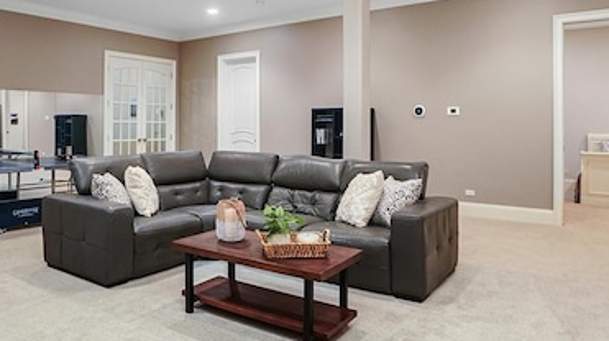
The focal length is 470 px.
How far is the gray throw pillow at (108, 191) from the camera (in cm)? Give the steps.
Edge pixels: (90, 191), (127, 192)
True span ≈ 29.6 cm
Span in pixels = √((127 − 90)² + (192 − 191)²) = 37 px
Depth = focal length × true span ÷ span in pixels = 470 × 29.6 ÷ 37 = 376.0 cm
